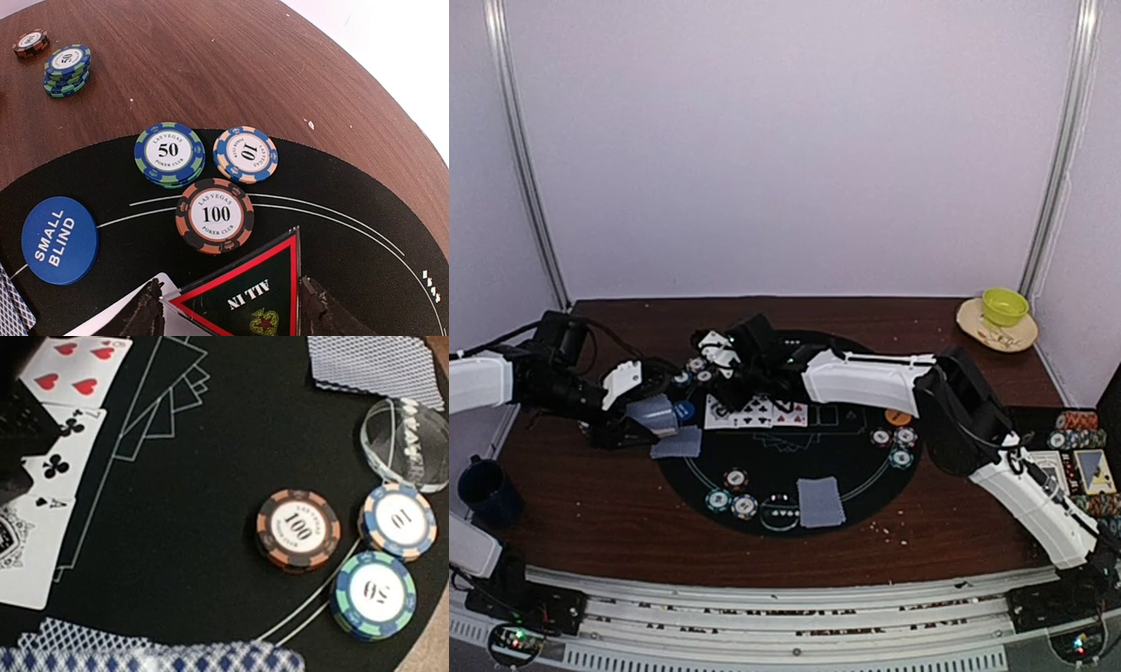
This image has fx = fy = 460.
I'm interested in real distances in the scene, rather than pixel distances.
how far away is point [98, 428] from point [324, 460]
4.9 in or so.
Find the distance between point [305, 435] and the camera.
It's about 9.9 in away.
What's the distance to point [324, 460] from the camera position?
I'd say 9.6 in.
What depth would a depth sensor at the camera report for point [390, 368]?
It's 11.1 in away.
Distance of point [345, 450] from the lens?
Around 9.8 in.
